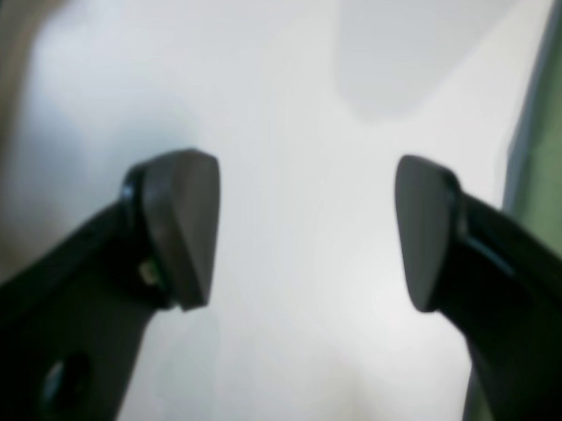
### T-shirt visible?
No

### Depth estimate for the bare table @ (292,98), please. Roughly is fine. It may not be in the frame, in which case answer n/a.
23 cm

